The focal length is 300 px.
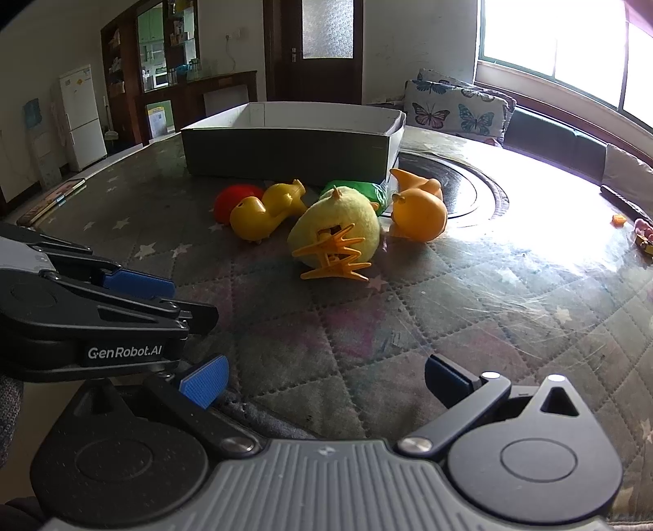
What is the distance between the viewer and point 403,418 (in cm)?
14.7

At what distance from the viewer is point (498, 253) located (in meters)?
0.257

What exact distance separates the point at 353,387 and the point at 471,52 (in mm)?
2168

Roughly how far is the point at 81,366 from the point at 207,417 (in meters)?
0.046

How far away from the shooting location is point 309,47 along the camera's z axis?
7.078 feet

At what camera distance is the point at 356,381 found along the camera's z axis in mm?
164

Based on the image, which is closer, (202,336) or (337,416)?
(337,416)

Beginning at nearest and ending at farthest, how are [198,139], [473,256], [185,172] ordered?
[473,256], [198,139], [185,172]

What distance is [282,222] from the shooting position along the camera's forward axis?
280 mm

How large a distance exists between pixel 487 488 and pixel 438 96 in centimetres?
182.9

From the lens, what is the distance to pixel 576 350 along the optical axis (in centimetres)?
17.1

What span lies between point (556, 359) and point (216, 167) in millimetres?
422

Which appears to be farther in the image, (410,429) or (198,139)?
(198,139)

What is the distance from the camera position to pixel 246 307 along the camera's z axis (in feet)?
0.668

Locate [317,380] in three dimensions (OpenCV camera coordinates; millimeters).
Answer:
(-6, 52, 164)

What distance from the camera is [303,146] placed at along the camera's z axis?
1.024 feet

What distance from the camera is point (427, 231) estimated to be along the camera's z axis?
0.237m

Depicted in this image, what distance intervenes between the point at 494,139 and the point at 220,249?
5.408 feet

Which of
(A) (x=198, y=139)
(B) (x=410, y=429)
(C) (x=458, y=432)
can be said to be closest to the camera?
(C) (x=458, y=432)

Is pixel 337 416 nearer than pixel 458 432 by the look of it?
No

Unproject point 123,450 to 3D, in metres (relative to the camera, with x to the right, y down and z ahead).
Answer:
(-0.043, 0.035, 0.046)

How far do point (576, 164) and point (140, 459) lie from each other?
212.0 centimetres

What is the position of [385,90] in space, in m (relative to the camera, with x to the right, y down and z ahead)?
(0.397, -1.383, 1.813)
